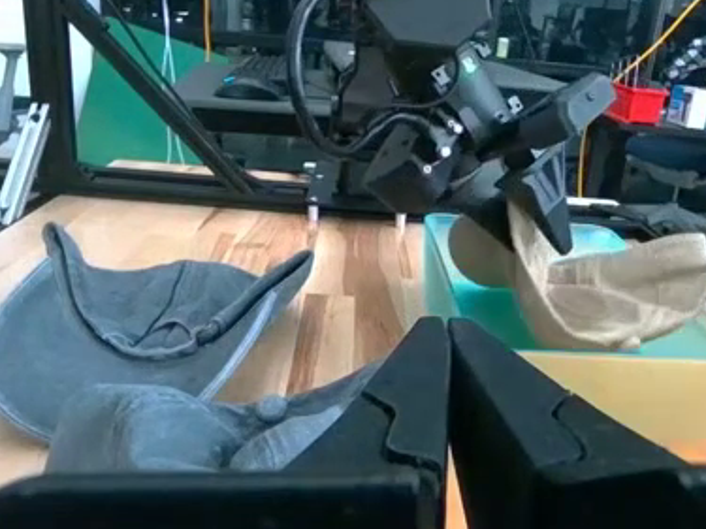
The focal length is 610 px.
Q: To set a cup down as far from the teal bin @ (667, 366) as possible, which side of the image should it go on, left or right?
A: Left
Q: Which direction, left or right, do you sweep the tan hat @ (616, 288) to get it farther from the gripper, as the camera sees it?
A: Right
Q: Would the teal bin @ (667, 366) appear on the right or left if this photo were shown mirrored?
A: Left
